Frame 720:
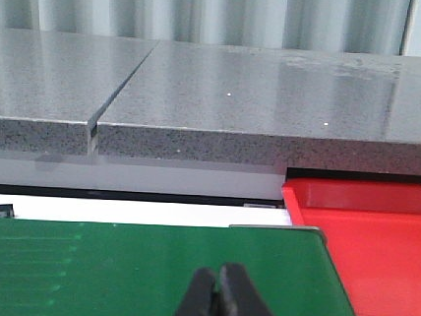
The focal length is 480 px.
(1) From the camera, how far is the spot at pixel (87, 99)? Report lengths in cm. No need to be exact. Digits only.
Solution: 61
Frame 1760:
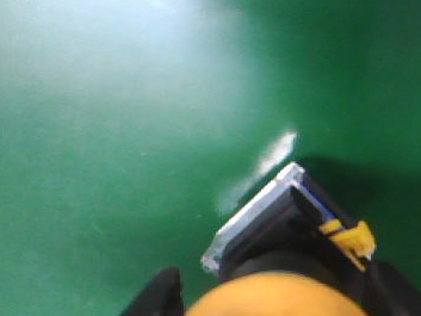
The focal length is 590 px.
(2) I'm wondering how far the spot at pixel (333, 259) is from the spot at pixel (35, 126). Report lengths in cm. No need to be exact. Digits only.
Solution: 9
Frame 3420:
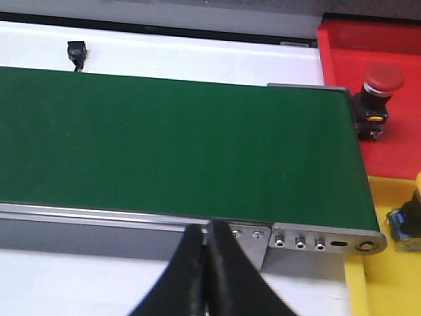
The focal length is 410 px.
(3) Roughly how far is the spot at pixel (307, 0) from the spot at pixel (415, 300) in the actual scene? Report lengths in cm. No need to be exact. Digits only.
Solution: 34
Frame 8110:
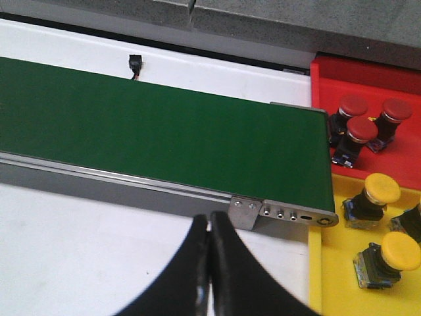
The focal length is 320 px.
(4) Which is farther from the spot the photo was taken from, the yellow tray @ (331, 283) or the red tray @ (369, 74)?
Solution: red tray
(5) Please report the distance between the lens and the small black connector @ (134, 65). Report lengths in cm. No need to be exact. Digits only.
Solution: 55
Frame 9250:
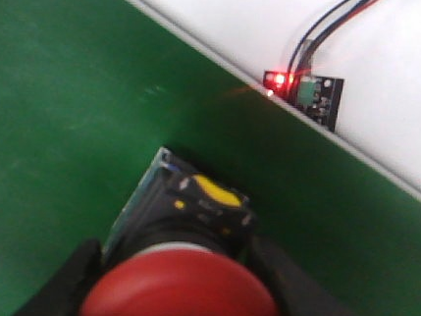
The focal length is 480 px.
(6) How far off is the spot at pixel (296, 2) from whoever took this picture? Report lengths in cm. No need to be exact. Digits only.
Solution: 21
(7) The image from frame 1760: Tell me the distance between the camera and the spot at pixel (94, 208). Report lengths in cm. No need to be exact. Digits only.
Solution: 18
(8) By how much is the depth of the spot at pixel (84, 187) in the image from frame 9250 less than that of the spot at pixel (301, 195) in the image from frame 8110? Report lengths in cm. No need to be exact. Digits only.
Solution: 19
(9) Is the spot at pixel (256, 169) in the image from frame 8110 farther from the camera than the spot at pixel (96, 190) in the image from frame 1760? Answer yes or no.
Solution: Yes.
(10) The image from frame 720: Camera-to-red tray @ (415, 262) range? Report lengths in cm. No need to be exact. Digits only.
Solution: 48
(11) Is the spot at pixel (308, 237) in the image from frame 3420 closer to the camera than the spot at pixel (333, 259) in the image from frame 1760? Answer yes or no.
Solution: No.
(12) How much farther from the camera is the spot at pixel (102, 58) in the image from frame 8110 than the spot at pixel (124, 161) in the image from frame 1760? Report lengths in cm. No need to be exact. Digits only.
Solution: 40
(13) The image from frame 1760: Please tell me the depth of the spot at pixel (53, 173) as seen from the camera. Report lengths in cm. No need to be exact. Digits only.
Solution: 18
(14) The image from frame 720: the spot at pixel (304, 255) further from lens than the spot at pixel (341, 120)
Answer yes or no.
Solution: No.
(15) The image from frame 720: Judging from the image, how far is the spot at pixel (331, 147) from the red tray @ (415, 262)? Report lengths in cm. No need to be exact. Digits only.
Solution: 15
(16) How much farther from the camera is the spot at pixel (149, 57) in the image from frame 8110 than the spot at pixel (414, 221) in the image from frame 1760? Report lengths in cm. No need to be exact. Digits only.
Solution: 42
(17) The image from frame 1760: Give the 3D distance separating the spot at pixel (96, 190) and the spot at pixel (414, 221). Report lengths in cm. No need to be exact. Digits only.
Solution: 9
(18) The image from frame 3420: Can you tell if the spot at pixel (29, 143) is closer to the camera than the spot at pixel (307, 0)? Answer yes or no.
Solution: Yes.
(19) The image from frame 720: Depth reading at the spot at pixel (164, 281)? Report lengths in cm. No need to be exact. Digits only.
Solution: 32
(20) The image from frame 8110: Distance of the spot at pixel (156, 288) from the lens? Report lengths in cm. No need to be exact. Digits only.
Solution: 7
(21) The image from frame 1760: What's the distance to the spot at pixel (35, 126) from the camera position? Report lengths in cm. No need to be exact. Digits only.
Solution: 17
